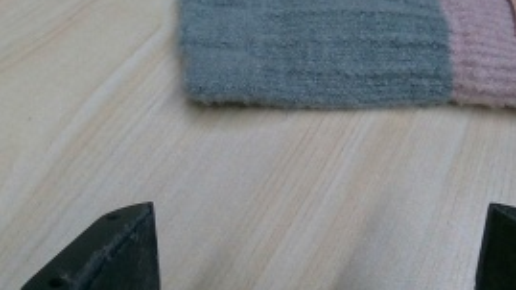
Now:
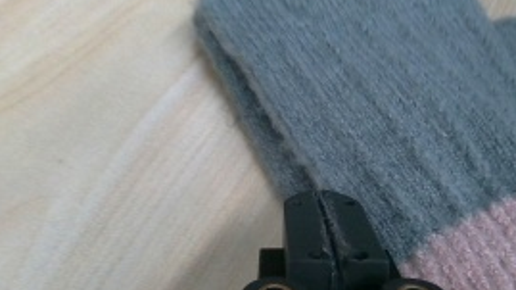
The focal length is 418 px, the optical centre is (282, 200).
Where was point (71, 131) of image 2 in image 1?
[39, 95]
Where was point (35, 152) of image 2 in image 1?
[7, 112]
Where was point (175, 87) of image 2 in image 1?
[130, 59]
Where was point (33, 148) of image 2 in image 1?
[6, 110]
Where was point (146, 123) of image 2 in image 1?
[105, 88]
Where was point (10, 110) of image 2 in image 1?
out of view
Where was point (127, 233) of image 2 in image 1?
[86, 173]
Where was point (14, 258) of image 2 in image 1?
out of view
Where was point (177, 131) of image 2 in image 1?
[131, 93]
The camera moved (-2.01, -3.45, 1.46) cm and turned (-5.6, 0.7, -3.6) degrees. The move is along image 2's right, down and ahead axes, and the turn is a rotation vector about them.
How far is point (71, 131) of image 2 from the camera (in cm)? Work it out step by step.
Same point in image 1: (39, 95)
Lens distortion: small
Corrected for the turn = (39, 95) rotated by (5.6, -0.7, 3.6) degrees = (33, 33)
Disparity in y = 33 − 131 = -98 px
Pixels from centre = 33 − 200 = -167 px
Depth = (focal length × move down − pixels from centre × move ahead) ÷ disparity = (418 × (-3.45) − (-167) × 1.46) ÷ (-98) = (-1442.1 − (-243.82)) ÷ (-98) = -1198.28 ÷ (-98) = 12.2 cm
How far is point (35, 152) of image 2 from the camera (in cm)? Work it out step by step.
Same point in image 1: (7, 112)
Lens distortion: small
Corrected for the turn = (7, 112) rotated by (5.6, -0.7, 3.6) degrees = (-1, 49)
Disparity in y = 49 − 152 = -103 px
Pixels from centre = 49 − 200 = -151 px
Depth = (focal length × move down − pixels from centre × move ahead) ÷ disparity = (418 × (-3.45) − (-151) × 1.46) ÷ (-103) = (-1442.1 − (-220.46)) ÷ (-103) = -1221.64 ÷ (-103) = 11.9 cm
